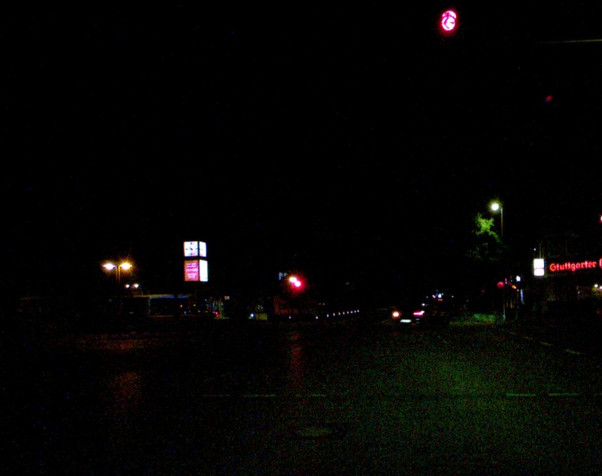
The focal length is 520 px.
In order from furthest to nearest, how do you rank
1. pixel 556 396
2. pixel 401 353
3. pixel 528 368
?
pixel 401 353
pixel 528 368
pixel 556 396

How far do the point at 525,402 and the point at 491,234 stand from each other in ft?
104

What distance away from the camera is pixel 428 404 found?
7178 mm

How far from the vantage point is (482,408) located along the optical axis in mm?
6630

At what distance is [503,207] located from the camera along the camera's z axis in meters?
37.5

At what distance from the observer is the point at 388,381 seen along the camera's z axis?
30.6 ft

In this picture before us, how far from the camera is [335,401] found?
765 centimetres

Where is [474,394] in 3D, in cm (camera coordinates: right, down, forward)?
(269, 240, 766)

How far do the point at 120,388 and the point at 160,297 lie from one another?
150 ft

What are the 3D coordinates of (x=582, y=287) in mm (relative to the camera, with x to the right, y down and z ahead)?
(22889, 3765, 38959)

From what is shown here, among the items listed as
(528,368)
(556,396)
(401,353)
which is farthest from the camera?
(401,353)

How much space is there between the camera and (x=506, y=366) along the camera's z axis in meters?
10.9

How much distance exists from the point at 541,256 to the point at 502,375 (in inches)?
1386

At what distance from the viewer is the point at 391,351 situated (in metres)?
15.0

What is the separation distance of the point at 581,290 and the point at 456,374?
32.8m

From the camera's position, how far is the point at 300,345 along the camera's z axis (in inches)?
731

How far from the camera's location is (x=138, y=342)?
81.1ft

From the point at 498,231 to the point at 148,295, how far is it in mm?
33645

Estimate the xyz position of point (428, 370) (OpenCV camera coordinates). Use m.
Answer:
(2.72, 2.79, 10.76)

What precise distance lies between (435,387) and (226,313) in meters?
48.5

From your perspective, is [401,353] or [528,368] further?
[401,353]
